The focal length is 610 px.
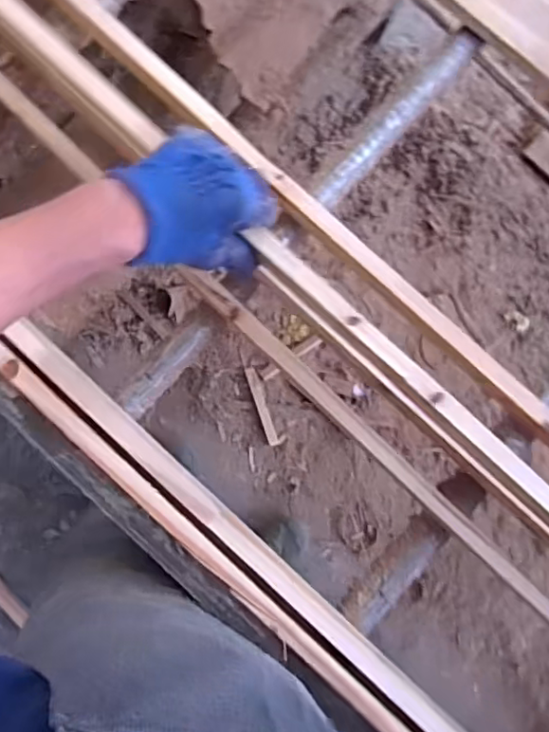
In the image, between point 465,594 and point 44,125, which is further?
point 465,594

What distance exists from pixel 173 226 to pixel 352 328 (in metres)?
0.17

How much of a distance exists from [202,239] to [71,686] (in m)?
0.30

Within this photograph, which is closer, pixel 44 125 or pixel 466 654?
pixel 44 125

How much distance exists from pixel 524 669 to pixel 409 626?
28.8 centimetres

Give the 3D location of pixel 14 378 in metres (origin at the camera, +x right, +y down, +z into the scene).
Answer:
(-0.216, 0.011, 0.486)

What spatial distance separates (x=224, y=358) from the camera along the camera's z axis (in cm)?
142.3

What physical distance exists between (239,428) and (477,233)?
2.529ft

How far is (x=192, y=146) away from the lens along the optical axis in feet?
1.45

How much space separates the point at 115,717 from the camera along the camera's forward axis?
0.29 m

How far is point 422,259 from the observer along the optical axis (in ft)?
5.07

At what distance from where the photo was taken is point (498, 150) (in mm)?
1650

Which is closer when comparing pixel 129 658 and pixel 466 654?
pixel 129 658

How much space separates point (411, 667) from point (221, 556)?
3.905 ft

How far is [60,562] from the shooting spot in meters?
1.34

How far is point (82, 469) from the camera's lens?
532 mm

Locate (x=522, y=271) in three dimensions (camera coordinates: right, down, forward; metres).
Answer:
(0.621, -0.240, 1.628)

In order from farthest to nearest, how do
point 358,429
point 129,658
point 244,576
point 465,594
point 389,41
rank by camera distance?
point 389,41, point 465,594, point 358,429, point 244,576, point 129,658

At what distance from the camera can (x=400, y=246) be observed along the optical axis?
5.057 feet

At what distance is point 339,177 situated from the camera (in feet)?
2.02

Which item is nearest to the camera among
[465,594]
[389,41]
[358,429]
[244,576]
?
[244,576]

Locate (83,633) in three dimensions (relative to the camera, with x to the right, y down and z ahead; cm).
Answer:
(-12.9, 18.0, 40.2)

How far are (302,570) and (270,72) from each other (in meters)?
1.07
